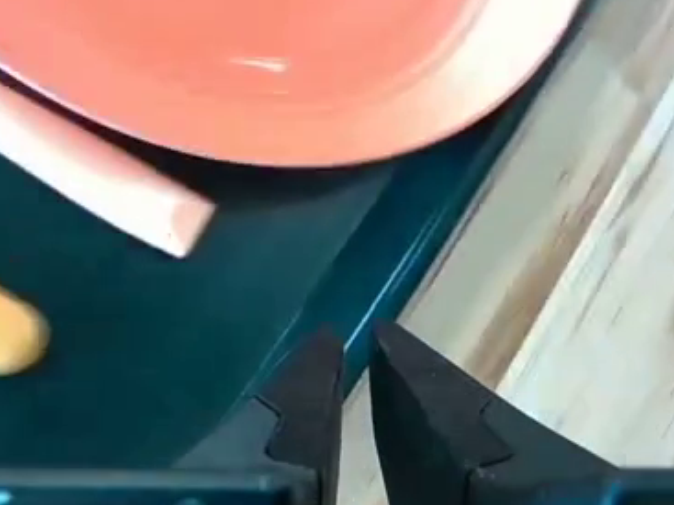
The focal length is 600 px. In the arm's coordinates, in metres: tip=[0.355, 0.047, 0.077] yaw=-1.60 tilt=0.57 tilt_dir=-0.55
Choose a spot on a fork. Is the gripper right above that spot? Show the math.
Fork: at (112, 184)
Where the gripper would land: (259, 341)
Gap right in the image ≈ -0.046 m
Gap up in the image ≈ 0.045 m
Image right, in the arm's axes = (cos(yaw), sin(yaw)) = (cos(-1.60), sin(-1.60)) = (-0.029, -1.000)
Image up, in the arm's axes = (-sin(yaw), cos(yaw)) = (1.000, -0.029)
Move = gap right × image right + gap up × image up = -0.046 × (-0.029, -1.000) + 0.045 × (1.000, -0.029) = (0.046, 0.045) m
Goal = tip + move = (0.355, 0.047) + (0.046, 0.045) = (0.401, 0.092) m
Length of the move = √(0.046² + 0.045²) = 0.064 m
Lined up (within 0.02 m)? 0.064 ≥ 0.02, so no
